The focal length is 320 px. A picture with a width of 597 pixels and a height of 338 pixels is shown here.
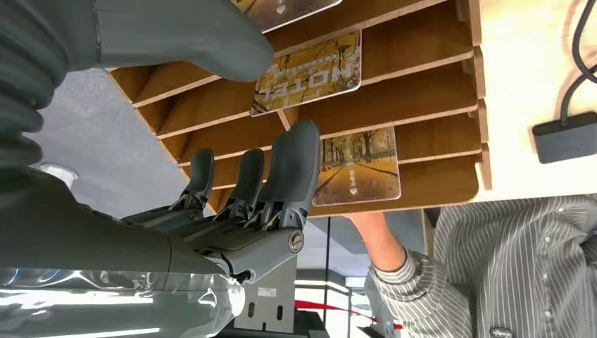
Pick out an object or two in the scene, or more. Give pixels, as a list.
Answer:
- tree-lined card [359,170]

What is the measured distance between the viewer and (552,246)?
54.1 centimetres
